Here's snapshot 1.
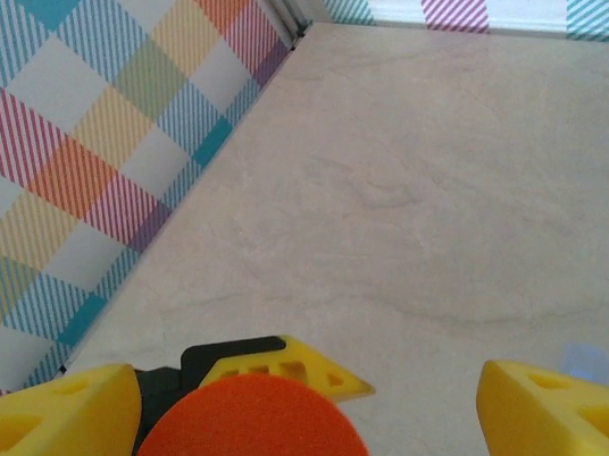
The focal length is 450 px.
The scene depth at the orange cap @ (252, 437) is 8.7 centimetres.
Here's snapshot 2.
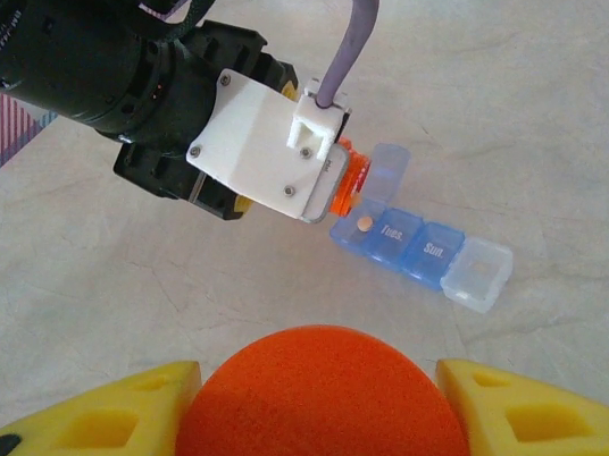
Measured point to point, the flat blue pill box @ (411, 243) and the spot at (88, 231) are 32.3 centimetres apart.
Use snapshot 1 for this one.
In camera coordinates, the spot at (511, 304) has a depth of 39.0 centimetres.
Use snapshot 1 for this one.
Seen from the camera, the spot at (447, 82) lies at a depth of 53.4 centimetres.
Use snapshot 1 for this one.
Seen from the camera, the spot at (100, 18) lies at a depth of 55.1 centimetres.
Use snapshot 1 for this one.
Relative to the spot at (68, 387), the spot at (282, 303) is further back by 41.8 centimetres.
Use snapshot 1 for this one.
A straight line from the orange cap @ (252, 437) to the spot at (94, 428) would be 2.9 centimetres long.
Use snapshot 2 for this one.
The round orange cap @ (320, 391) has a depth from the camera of 7.5 centimetres.
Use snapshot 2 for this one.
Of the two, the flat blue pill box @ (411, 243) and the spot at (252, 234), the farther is the spot at (252, 234).
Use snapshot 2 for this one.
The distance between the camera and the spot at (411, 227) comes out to 29.3 centimetres.
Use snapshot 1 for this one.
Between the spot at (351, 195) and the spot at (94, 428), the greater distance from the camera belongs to the spot at (351, 195).
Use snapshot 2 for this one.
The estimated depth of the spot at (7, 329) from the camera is 39.5 centimetres.
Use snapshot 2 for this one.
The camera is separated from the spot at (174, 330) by 33.4 centimetres.
